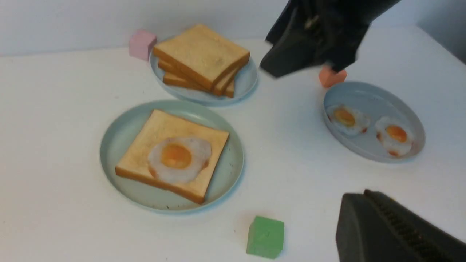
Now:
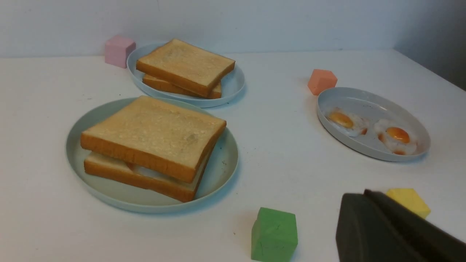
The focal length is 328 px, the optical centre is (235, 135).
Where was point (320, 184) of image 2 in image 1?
[314, 184]
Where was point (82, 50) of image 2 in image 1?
[108, 42]
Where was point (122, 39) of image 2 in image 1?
[145, 33]
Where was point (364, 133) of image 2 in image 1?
[364, 131]
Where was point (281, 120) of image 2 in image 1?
[288, 117]
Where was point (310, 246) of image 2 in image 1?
[296, 243]
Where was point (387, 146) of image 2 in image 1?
[383, 146]
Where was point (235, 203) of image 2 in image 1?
[238, 203]
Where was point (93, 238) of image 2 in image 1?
[125, 233]
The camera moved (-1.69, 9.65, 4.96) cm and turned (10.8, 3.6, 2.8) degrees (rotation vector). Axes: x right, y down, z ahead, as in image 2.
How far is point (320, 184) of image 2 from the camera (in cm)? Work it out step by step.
Match in image 1: (314, 184)
Lens distortion: small
With the camera's turn undone = (314, 184) rotated by (-10.8, -3.6, -2.8) degrees = (299, 245)
Disparity in y = 245 − 184 = 61 px
Pixels from centre = 245 − 135 = 110 px
Depth = (focal length × move down − pixels from centre × move ahead) ÷ disparity = (328 × 9.65 − 110 × 4.96) ÷ 61 = (3165.2 − 545.6) ÷ 61 = 2619.6 ÷ 61 = 42.9 cm
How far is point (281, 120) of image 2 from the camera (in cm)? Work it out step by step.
Match in image 1: (288, 117)
Lens distortion: small
With the camera's turn undone = (288, 117) rotated by (-10.8, -3.6, -2.8) degrees = (268, 177)
Disparity in y = 177 − 120 = 57 px
Pixels from centre = 177 − 135 = 42 px
Depth = (focal length × move down − pixels from centre × move ahead) ÷ disparity = (328 × 9.65 − 42 × 4.96) ÷ 57 = (3165.2 − 208.32) ÷ 57 = 2956.88 ÷ 57 = 51.9 cm
